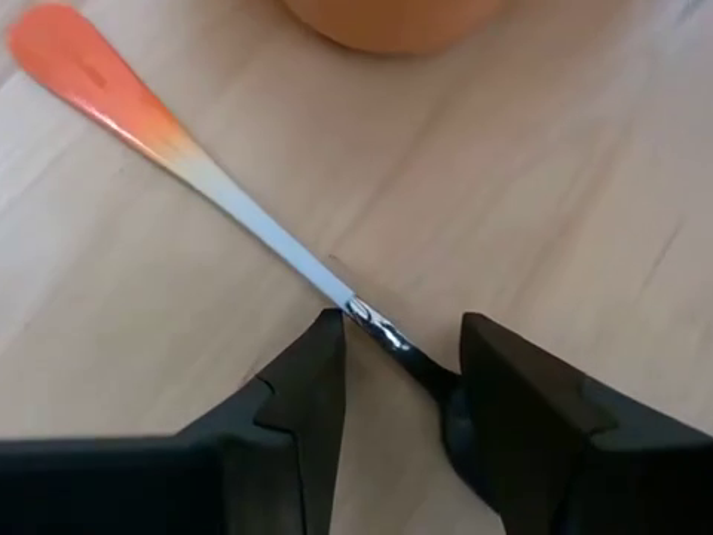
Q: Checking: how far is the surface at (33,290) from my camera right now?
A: 9.7 cm
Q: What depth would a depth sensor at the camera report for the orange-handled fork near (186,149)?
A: 10.3 cm
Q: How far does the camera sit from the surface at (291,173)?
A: 10.3 cm
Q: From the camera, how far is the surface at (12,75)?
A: 10.5 cm
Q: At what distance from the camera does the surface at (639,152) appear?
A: 11.8 cm
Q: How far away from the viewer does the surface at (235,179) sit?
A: 10.2 cm
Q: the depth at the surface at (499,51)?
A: 11.1 cm
